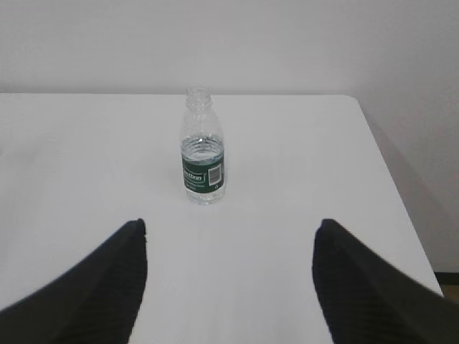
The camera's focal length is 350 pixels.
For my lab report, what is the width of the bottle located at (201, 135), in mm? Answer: Roughly 56mm.
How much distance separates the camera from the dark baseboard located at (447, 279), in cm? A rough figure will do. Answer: Roughly 116cm.
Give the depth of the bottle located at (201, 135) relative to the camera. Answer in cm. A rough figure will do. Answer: Roughly 46cm.
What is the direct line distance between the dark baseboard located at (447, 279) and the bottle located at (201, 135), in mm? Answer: Roughly 1105mm.
